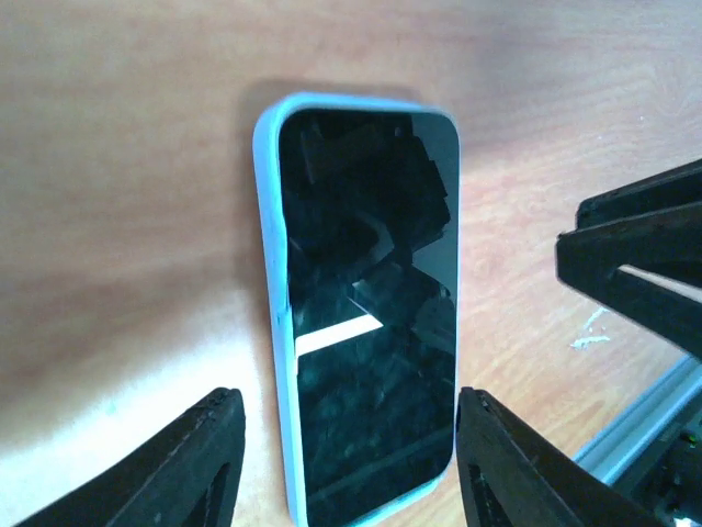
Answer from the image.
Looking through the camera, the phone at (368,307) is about 14.7 cm away.
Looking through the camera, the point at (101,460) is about 11.6 cm away.
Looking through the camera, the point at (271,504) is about 14.8 cm away.
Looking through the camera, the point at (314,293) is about 13.5 cm away.
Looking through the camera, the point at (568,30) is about 22.5 cm away.
